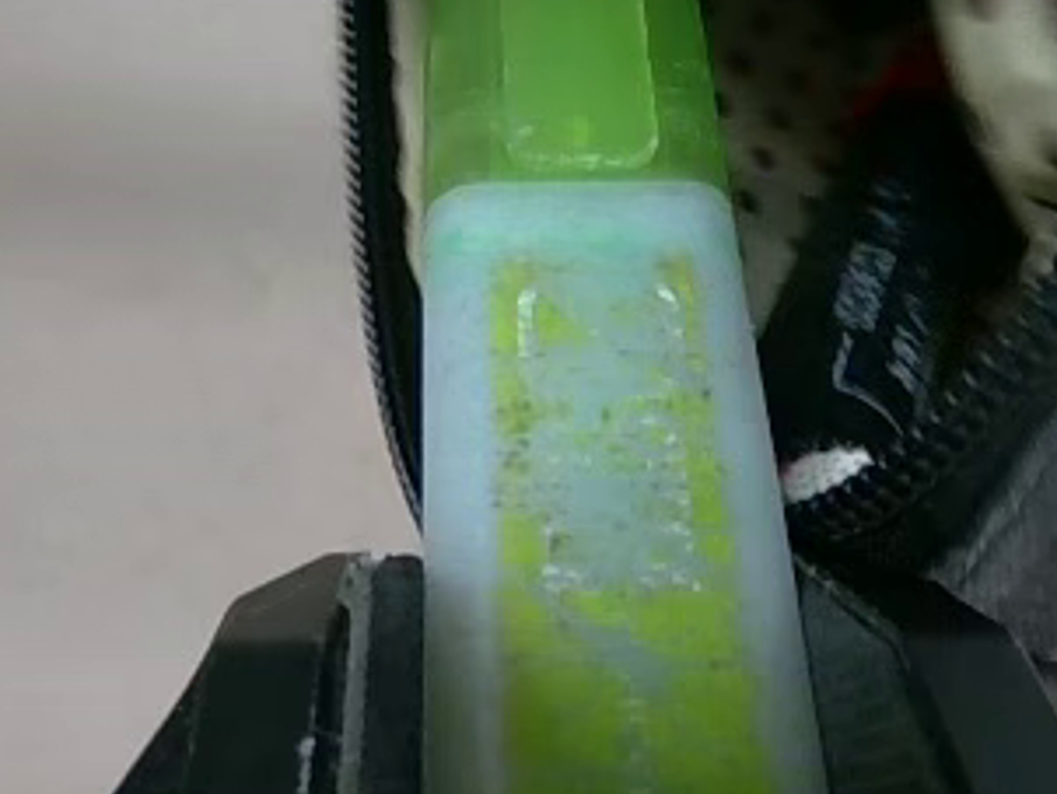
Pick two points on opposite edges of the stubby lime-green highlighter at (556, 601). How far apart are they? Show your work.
True size ≈ 2.2 cm
Opposite edges: (425, 603), (796, 598)
Size in pixels = √((796 - 425)² + (603 - 598)²) = 371 px
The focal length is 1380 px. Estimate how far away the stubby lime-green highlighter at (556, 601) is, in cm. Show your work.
Distance from the camera = focal length × true size / size in pixels = 1380 × 2.2 / 371 = 8.2 cm
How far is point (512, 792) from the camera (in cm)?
7.6
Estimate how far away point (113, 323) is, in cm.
20.4
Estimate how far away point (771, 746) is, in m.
0.077
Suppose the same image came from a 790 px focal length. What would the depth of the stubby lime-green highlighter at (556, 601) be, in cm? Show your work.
Distance from the camera = focal length × true size / size in pixels = 790 × 2.2 / 371 = 4.7 cm
